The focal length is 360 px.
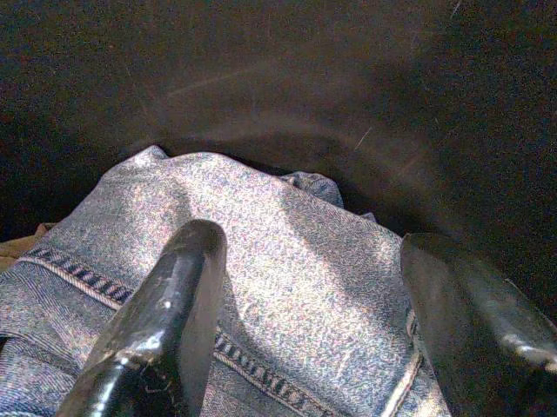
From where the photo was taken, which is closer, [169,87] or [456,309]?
[456,309]

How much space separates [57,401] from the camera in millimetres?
127

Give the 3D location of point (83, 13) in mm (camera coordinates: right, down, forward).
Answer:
(-78, -77, 143)

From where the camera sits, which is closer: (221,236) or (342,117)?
(221,236)

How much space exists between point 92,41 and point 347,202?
0.469 ft

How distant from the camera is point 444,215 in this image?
0.16 m

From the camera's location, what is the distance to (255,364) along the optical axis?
0.17 metres

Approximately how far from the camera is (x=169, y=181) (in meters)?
0.21

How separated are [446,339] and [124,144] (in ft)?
0.64

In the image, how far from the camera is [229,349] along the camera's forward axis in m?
0.17

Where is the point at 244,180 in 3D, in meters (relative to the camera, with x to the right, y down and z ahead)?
(-0.019, -0.014, 0.198)

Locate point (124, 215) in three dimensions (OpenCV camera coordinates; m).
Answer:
(-0.087, 0.005, 0.201)

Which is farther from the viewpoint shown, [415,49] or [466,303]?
[415,49]

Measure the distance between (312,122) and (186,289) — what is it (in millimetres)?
124

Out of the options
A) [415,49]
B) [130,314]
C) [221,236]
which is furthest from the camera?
[415,49]

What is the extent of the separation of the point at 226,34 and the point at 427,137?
0.301ft

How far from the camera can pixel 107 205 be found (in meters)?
0.21

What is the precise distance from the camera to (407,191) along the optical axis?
0.17 metres

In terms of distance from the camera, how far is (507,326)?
2.37 inches

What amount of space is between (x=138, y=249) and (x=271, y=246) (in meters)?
0.07

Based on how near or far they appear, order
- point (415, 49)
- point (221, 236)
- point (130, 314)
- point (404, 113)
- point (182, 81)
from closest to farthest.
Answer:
1. point (130, 314)
2. point (221, 236)
3. point (415, 49)
4. point (404, 113)
5. point (182, 81)

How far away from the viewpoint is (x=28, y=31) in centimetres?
14.6

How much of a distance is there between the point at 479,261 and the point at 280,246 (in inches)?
4.50
